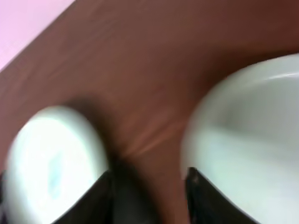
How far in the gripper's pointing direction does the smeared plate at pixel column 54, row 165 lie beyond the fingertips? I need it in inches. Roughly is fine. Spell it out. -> seven inches
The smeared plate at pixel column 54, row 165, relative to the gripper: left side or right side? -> left
